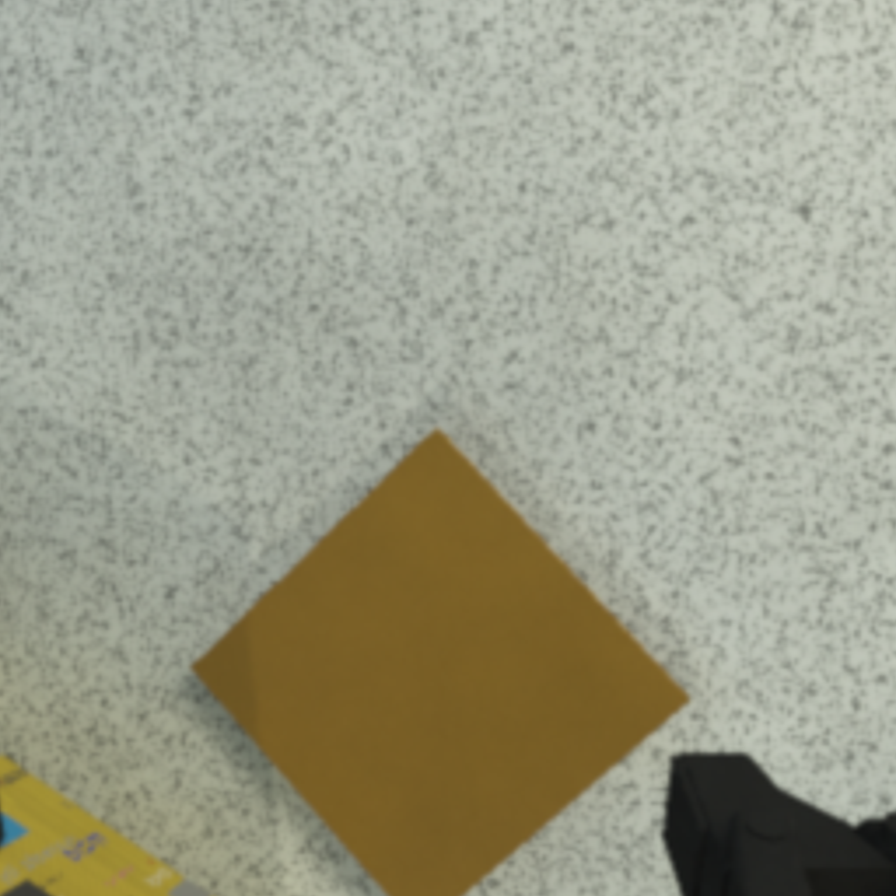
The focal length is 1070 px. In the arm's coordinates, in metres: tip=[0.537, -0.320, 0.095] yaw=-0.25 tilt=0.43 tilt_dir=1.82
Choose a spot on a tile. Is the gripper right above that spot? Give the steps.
Tile: at (435, 680)
Spot straight below the gripper: (465, 670)
Error right in the picture: about -0.007 m
Error up in the picture: about -0.003 m
Picture right, in the arm's axes = (cos(yaw), sin(yaw)) = (cos(-0.25), sin(-0.25)) = (0.969, -0.247)
Picture up, in the arm's axes = (-sin(yaw), cos(yaw)) = (0.247, 0.969)
Move = error right * picture right + error up * picture up = -0.007 * (0.969, -0.247) + (-0.003) * (0.247, 0.969) = (-0.008, -0.001) m
Goal = tip + move = (0.537, -0.320) + (-0.008, -0.001) = (0.529, -0.321) m
Length of the move = sqrt((-0.008)^2 + (-0.001)^2) = 0.008 m
Lined up (within 0.02 m)? 0.008 < 0.02, so yes
